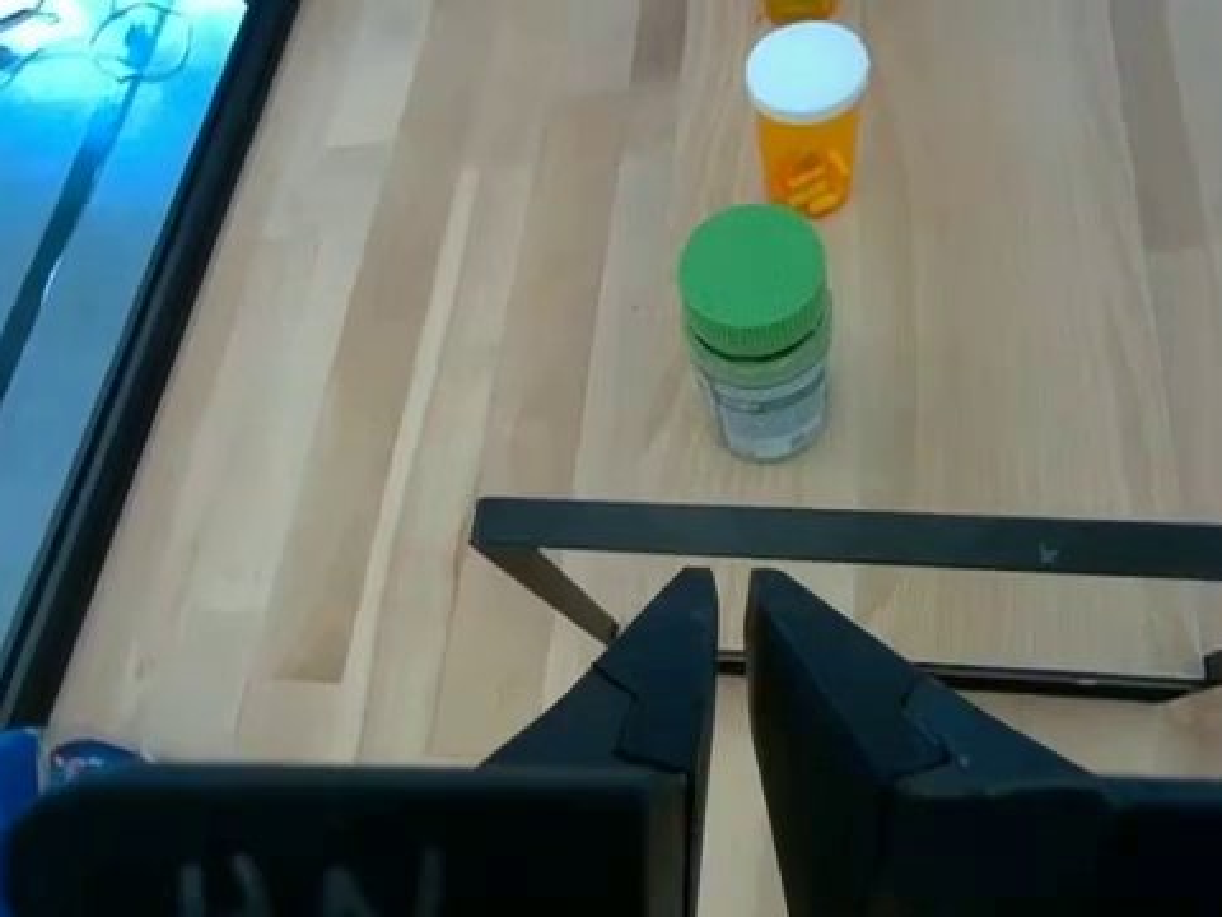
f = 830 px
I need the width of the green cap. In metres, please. ~0.042 meters
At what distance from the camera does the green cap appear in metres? ~0.244 meters
